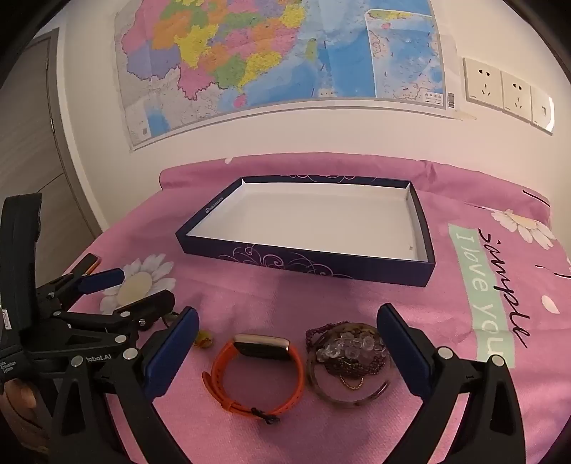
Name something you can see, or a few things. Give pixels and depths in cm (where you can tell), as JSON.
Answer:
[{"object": "brown bangle", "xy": [350, 364]}, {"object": "orange watch", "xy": [257, 371], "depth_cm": 14.4}]

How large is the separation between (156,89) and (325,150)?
1.693ft

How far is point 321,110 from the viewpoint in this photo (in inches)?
13.99

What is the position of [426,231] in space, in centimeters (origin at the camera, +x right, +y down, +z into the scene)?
(14.9, -1.7, 19.8)

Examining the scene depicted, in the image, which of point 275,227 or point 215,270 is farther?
point 275,227

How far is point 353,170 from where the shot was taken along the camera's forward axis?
38.3cm

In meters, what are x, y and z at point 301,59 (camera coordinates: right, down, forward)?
(0.028, -0.350, 0.297)

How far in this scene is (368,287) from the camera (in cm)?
19.2

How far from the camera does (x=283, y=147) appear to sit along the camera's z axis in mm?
432

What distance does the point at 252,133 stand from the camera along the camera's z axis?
43.5 centimetres

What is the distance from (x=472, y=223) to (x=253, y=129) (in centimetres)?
45.3

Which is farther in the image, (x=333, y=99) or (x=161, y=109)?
(x=161, y=109)

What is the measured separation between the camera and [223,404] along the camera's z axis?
0.368 feet

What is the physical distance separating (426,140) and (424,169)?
5.8cm

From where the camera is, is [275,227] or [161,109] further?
[161,109]

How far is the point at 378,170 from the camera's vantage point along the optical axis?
36.3cm

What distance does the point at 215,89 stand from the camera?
15.13 inches

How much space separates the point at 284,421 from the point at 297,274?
141mm
